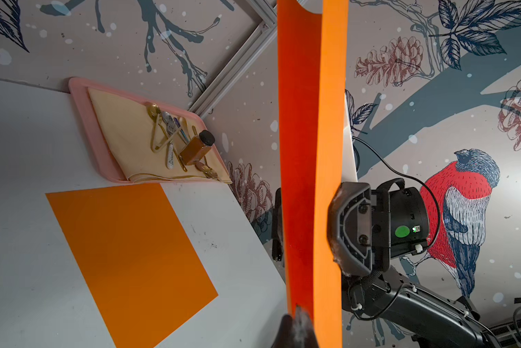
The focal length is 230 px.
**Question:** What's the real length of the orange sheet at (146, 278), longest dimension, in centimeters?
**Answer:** 29.3 cm

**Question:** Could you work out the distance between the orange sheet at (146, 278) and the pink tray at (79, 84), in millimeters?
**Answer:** 442 mm

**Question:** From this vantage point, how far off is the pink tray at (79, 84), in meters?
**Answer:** 0.525 m

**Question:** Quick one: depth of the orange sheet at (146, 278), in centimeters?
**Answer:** 43.5 cm

